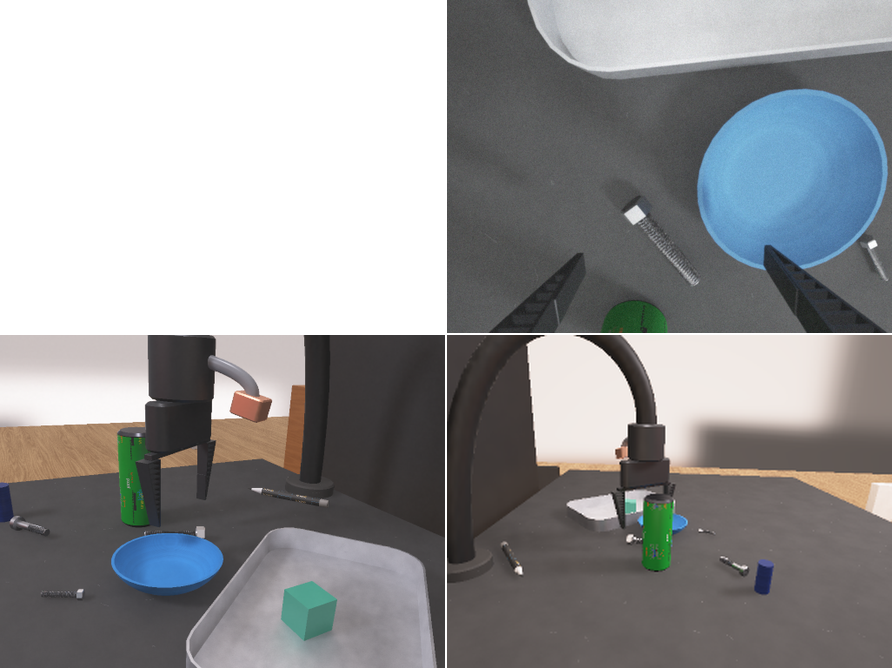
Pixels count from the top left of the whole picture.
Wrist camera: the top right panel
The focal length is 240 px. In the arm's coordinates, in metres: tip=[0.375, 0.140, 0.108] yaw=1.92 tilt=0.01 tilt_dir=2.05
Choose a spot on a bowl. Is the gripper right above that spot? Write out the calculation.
Bowl: pixel (793, 178)
Spot straight below the gripper: (671, 222)
Gap right in the image ≈ 0.089 m
Gap up in the image ≈ 0.031 m
Image right, in the arm's axes = (cos(yaw), sin(yaw)) = (cos(1.92), sin(1.92)) = (-0.342, 0.940)
Image up, in the arm's axes = (-sin(yaw), cos(yaw)) = (-0.940, -0.342)
Move = gap right · image right + gap up · image up = 0.089 · (-0.342, 0.940) + 0.031 · (-0.940, -0.342) = (-0.060, 0.073) m
Goal = tip + move = (0.375, 0.140) + (-0.060, 0.073) = (0.315, 0.213) m
Distance to move = √((-0.060)² + 0.073²) = 0.094 m
Lined up (within 0.02 m)? 0.094 ≥ 0.02, so no
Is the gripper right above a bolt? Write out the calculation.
Bolt: pixel (659, 237)
Spot straight below the gripper: (671, 222)
Gap right in the image ≈ -0.009 m
Gap up in the image ≈ -0.005 m
Image right, in the arm's axes = (cos(yaw), sin(yaw)) = (cos(1.92), sin(1.92)) = (-0.342, 0.940)
Image up, in the arm's axes = (-sin(yaw), cos(yaw)) = (-0.940, -0.342)
Move = gap right · image right + gap up · image up = -0.009 · (-0.342, 0.940) + (-0.005) · (-0.940, -0.342) = (0.008, -0.007) m
Goal = tip + move = (0.375, 0.140) + (0.008, -0.007) = (0.383, 0.133) m
Distance to move = √(0.008² + (-0.007)²) = 0.011 m
Lined up (within 0.02 m)? 0.011 < 0.02, so yes
